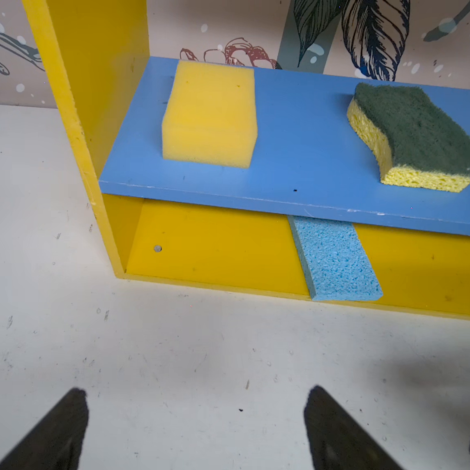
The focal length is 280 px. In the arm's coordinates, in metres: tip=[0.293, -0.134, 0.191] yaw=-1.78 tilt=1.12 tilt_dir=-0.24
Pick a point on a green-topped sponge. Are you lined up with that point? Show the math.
Green-topped sponge: pixel (427, 153)
Where the gripper would land, going straight down: (179, 438)
Error right in the image ≈ 0.178 m
Error up in the image ≈ 0.158 m
Image right, in the arm's axes = (cos(yaw), sin(yaw)) = (cos(-1.78), sin(-1.78)) = (-0.208, -0.978)
Image up, in the arm's axes = (-sin(yaw), cos(yaw)) = (0.978, -0.208)
Move = error right · image right + error up · image up = 0.178 · (-0.208, -0.978) + 0.158 · (0.978, -0.208) = (0.117, -0.207) m
New position = tip + move = (0.293, -0.134) + (0.117, -0.207) = (0.410, -0.341) m
Length of the move = √(0.117² + (-0.207)²) = 0.238 m
Lined up (within 0.02 m)? 0.238 ≥ 0.02, so no
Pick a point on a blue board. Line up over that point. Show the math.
Blue board: pixel (312, 175)
Where the gripper would land, going straight down: (179, 438)
Error right in the image ≈ 0.098 m
Error up in the image ≈ 0.157 m
Image right, in the arm's axes = (cos(yaw), sin(yaw)) = (cos(-1.78), sin(-1.78)) = (-0.208, -0.978)
Image up, in the arm's axes = (-sin(yaw), cos(yaw)) = (0.978, -0.208)
Move = error right · image right + error up · image up = 0.098 · (-0.208, -0.978) + 0.157 · (0.978, -0.208) = (0.133, -0.129) m
New position = tip + move = (0.293, -0.134) + (0.133, -0.129) = (0.426, -0.263) m
Length of the move = √(0.133² + (-0.129)²) = 0.185 m
Already lined up (within 0.02 m)? 0.185 ≥ 0.02, so no
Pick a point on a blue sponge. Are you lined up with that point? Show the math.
Blue sponge: pixel (333, 259)
Where the gripper would land, going straight down: (179, 438)
Error right in the image ≈ 0.173 m
Error up in the image ≈ 0.161 m
Image right, in the arm's axes = (cos(yaw), sin(yaw)) = (cos(-1.78), sin(-1.78)) = (-0.208, -0.978)
Image up, in the arm's axes = (-sin(yaw), cos(yaw)) = (0.978, -0.208)
Move = error right · image right + error up · image up = 0.173 · (-0.208, -0.978) + 0.161 · (0.978, -0.208) = (0.121, -0.203) m
New position = tip + move = (0.293, -0.134) + (0.121, -0.203) = (0.414, -0.337) m
Length of the move = √(0.121² + (-0.203)²) = 0.236 m
Lined up (within 0.02 m)? 0.236 ≥ 0.02, so no
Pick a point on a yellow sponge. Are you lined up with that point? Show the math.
Yellow sponge: pixel (210, 130)
Where the gripper would land, going straight down: (179, 438)
Error right in the image ≈ 0.013 m
Error up in the image ≈ 0.166 m
Image right, in the arm's axes = (cos(yaw), sin(yaw)) = (cos(-1.78), sin(-1.78)) = (-0.208, -0.978)
Image up, in the arm's axes = (-sin(yaw), cos(yaw)) = (0.978, -0.208)
Move = error right · image right + error up · image up = 0.013 · (-0.208, -0.978) + 0.166 · (0.978, -0.208) = (0.160, -0.047) m
New position = tip + move = (0.293, -0.134) + (0.160, -0.047) = (0.453, -0.181) m
Length of the move = √(0.160² + (-0.047)²) = 0.167 m
Lined up (within 0.02 m)? 0.167 ≥ 0.02, so no
